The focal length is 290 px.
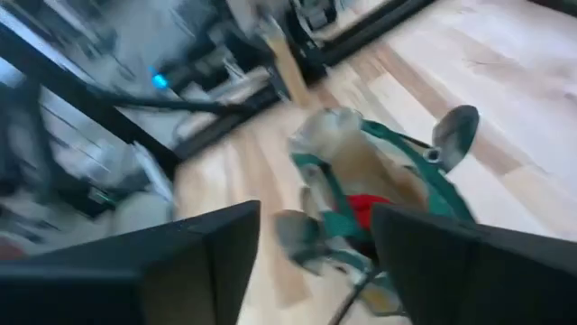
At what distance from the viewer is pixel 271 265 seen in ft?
1.376

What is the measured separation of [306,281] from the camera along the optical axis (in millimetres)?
382

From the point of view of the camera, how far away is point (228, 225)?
0.245 ft

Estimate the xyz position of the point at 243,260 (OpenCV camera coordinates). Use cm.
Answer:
(-1.4, 2.9, 8.9)

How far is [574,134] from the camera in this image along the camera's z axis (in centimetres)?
32.2

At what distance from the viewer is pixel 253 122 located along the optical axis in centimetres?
63.7

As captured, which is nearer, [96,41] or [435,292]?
[435,292]

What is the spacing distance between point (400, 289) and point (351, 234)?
147 millimetres

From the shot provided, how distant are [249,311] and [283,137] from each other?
0.304 metres

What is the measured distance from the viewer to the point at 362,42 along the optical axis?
0.591 meters

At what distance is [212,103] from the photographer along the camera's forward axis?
2.000ft

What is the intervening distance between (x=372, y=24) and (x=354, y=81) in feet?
0.476

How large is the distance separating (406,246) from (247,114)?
585 millimetres

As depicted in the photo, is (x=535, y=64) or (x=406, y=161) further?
(x=535, y=64)

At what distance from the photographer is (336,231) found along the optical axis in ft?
0.773

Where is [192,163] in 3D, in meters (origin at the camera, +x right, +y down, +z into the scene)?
(-0.219, 0.000, 0.667)

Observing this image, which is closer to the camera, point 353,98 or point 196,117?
point 353,98

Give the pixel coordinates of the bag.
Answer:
[379,189]
